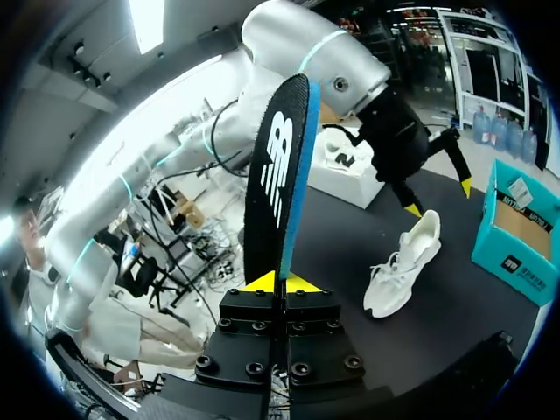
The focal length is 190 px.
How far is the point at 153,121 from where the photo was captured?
3244 millimetres

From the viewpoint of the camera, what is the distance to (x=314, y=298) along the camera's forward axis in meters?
0.080

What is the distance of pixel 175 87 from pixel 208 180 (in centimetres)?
249.9

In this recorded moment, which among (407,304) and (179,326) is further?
(179,326)

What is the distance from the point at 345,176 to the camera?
557 millimetres

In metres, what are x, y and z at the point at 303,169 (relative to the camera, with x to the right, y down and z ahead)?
(0.010, -0.018, 0.088)

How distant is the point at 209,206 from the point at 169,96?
291.6cm

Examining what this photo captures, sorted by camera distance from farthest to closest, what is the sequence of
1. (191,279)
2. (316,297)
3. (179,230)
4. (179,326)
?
(179,230)
(191,279)
(179,326)
(316,297)

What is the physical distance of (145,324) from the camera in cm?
69.5

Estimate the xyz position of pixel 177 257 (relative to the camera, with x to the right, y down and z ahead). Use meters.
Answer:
(-1.117, 0.552, 1.713)

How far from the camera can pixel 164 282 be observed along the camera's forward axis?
2009mm

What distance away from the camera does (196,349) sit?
3.442ft

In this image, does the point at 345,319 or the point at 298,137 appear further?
the point at 345,319

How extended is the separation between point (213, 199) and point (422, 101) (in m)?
4.597

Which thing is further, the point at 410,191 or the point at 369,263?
the point at 369,263

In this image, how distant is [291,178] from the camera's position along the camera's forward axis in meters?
0.094

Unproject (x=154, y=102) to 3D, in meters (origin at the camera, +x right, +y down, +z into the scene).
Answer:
(-2.967, -2.418, 3.074)

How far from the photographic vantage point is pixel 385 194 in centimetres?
58.8

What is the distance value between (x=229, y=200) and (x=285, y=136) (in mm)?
2912

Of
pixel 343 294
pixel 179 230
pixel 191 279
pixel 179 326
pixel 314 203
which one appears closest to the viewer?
pixel 343 294

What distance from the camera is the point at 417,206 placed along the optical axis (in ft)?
0.779

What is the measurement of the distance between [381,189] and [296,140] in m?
0.632

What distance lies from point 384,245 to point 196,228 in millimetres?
2679
